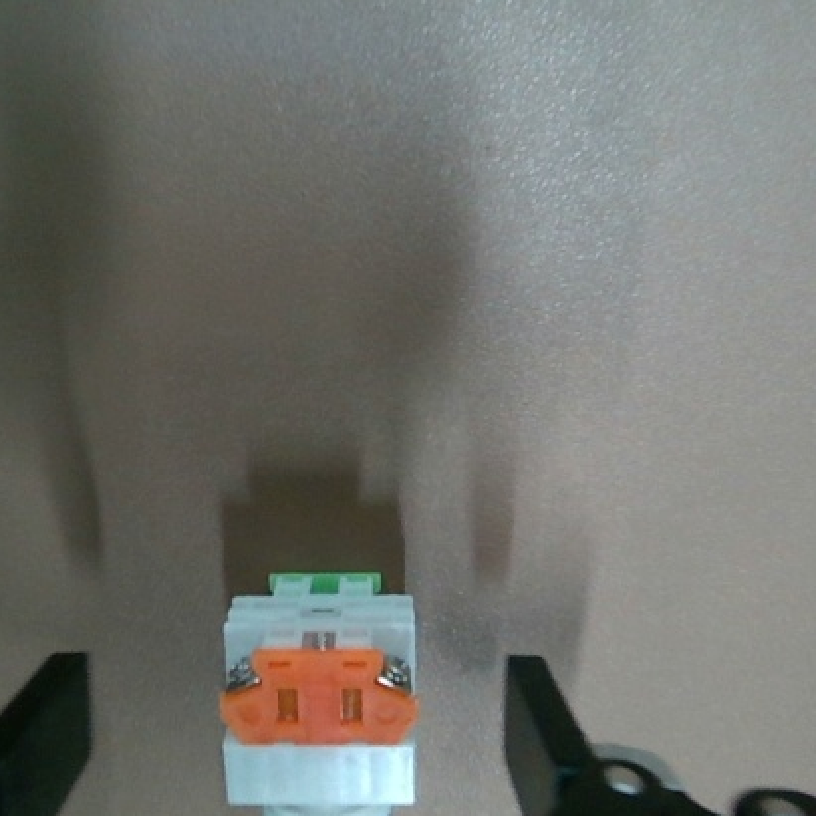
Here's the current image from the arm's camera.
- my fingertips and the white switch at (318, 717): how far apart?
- 24 millimeters
